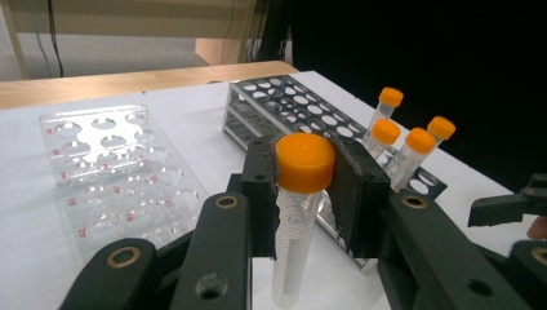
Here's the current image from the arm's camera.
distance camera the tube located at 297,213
10.4 centimeters

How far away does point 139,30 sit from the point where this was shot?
140.4 centimeters

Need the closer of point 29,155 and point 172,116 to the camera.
Point 29,155

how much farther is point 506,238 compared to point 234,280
30.6 centimeters

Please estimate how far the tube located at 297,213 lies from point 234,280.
5.8 centimeters

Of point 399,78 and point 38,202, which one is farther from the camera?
Point 399,78

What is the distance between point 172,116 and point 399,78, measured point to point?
101.5 centimeters

